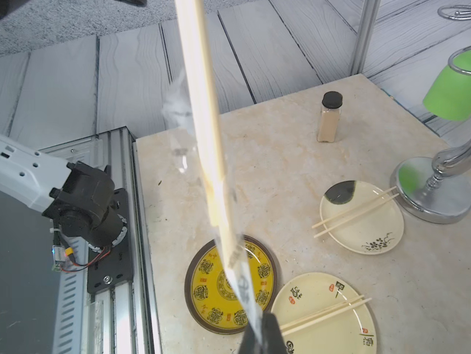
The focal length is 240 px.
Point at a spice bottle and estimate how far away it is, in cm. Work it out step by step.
Position in the image: (329, 118)
Edges: (326, 141), (333, 91)
Size in pixels = √((333 - 326)² + (141 - 91)²) = 50 px
True size ≈ 10.8 cm
Depth = focal length × true size / size in pixels = 240 × 10.8 / 50 = 51.8 cm
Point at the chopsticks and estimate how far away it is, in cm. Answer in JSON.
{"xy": [200, 72], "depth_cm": 6.6}
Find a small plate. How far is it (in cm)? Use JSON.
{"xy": [368, 227], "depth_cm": 45.2}
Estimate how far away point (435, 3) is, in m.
0.55
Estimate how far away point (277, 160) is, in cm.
56.2
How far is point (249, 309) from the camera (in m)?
0.08
